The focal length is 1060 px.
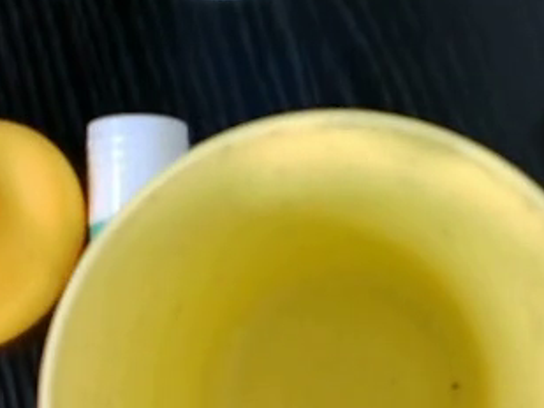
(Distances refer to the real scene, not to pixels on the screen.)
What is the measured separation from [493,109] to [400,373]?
65mm

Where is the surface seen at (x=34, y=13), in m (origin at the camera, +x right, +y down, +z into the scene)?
(-0.054, -0.044, 0.253)

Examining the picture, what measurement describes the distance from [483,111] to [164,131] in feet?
0.24

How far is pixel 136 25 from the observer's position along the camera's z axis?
0.823 feet

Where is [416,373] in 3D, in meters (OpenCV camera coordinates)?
(0.031, 0.037, 0.228)

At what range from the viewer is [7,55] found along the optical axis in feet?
0.82

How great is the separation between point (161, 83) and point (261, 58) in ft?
0.08

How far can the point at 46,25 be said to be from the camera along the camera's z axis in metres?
0.25

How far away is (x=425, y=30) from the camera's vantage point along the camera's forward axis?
0.25 m

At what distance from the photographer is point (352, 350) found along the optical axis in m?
0.23

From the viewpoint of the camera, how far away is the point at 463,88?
0.798ft

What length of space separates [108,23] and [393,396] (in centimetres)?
10.8

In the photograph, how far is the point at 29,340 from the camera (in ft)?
0.79

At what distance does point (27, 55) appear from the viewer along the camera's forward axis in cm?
25.1

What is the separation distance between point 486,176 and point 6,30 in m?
0.13

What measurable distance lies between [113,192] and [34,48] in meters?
0.05

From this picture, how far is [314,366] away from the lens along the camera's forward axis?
9.08 inches

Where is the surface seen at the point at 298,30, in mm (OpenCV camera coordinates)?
(6, -41, 248)
